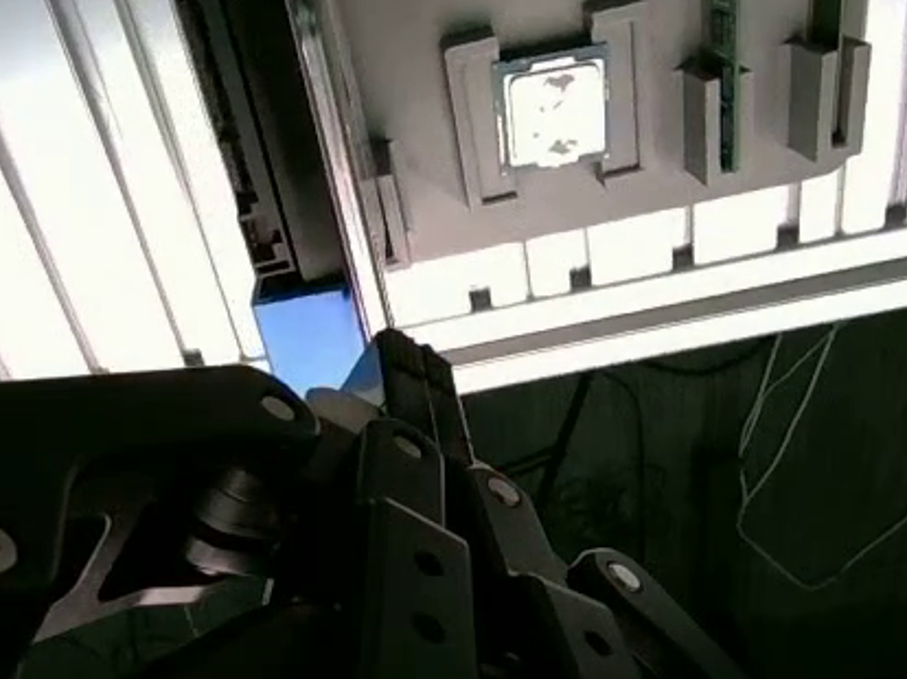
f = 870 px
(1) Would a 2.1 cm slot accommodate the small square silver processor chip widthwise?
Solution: no
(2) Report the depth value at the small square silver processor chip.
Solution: about 28.4 cm
